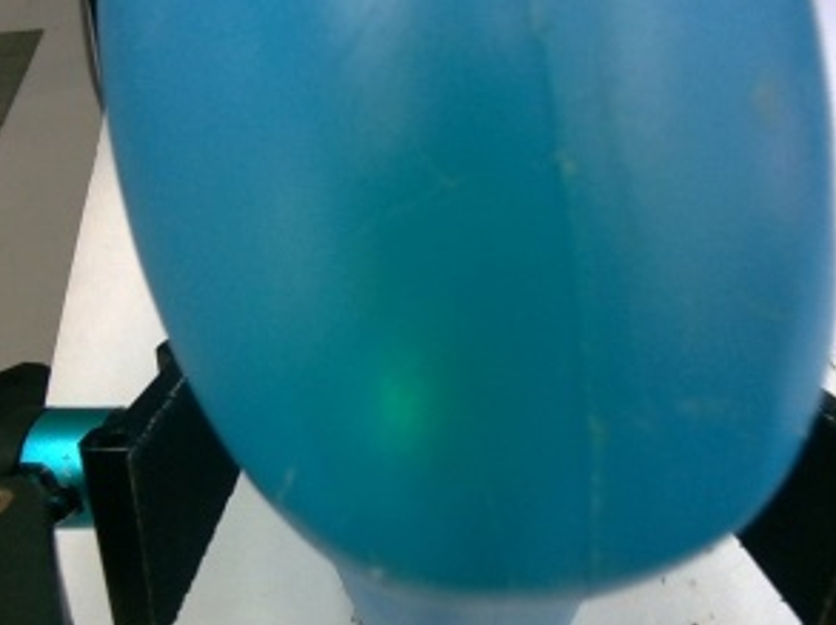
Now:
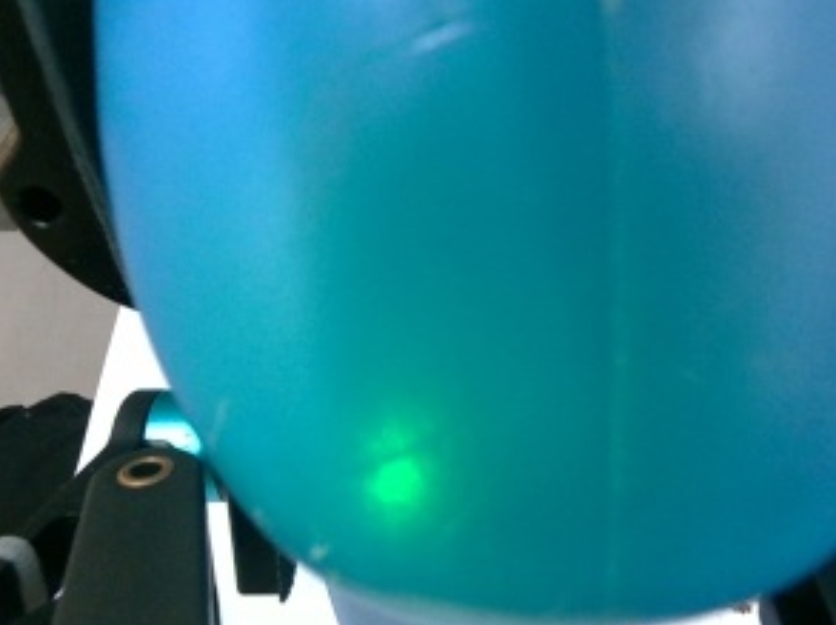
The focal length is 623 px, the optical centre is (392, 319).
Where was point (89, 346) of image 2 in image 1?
[57, 325]
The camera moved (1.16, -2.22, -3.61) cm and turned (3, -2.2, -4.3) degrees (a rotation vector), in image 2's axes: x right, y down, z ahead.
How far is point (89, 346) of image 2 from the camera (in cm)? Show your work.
In image 1: (57, 325)
Lens distortion: small
With the camera's turn undone = (57, 325) rotated by (-3, 2.2, 4.3) degrees = (86, 333)
Parallax in y = 333 - 346 = -13 px
Pixels from centre = 333 - 319 = 14 px
Depth = (focal length * move down - pixels from centre * move ahead) / parallax = (623 * (-2.22) - 14 * (-3.61)) / (-13) = (-1383.06 - (-50.54)) / (-13) = -1332.52 / (-13) = 102.5 cm
